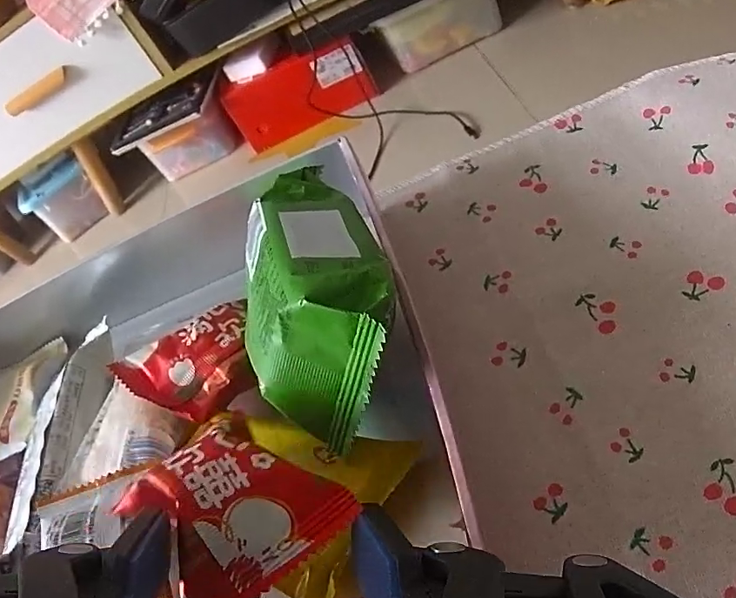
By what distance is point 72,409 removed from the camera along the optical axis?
242 mm

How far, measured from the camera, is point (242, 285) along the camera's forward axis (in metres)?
0.295

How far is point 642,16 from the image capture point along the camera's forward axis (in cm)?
89.1

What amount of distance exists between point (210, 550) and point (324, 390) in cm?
7.2

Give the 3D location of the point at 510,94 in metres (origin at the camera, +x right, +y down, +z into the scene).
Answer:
(0.207, -0.290, 0.879)

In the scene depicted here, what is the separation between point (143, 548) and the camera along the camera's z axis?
97 mm

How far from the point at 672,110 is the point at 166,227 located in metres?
0.237

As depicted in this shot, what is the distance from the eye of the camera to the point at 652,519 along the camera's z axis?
0.168 m

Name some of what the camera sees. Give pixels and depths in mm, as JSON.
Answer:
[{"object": "green packet", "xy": [315, 304], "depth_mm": 174}, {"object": "red snack packet", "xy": [250, 526], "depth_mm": 128}]

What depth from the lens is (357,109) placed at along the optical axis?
0.987m

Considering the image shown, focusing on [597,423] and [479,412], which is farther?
[479,412]

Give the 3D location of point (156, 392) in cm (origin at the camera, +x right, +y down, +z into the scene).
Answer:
(-7.7, 3.3, 22.6)

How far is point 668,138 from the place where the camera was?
0.260 m

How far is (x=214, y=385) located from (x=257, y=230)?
5.7cm

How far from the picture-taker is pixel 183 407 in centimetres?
22.1

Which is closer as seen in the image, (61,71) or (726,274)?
(726,274)

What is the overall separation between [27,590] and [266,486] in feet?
0.223

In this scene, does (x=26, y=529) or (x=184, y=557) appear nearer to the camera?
(x=184, y=557)
